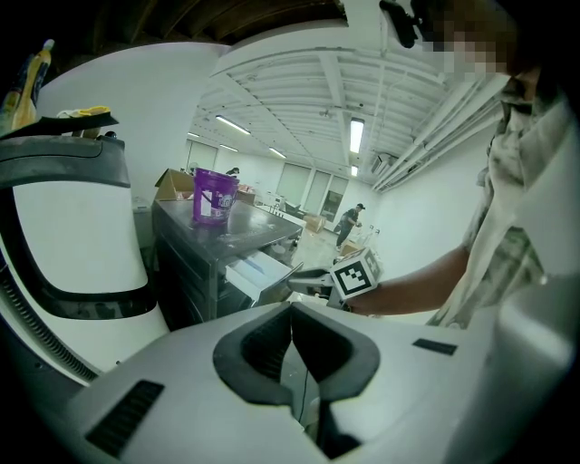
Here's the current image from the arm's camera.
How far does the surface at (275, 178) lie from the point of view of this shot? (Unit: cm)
About 545.5 cm from the camera.
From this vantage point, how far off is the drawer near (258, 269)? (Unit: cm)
The drawer near (258, 269) sits about 40.4 cm away.
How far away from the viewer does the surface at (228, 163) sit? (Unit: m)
The depth is 5.509 m.
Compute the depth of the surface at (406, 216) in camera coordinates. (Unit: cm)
It's about 216.6 cm away.
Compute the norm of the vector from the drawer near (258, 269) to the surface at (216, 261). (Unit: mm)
It comes to 138 mm.
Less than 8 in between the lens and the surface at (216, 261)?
No
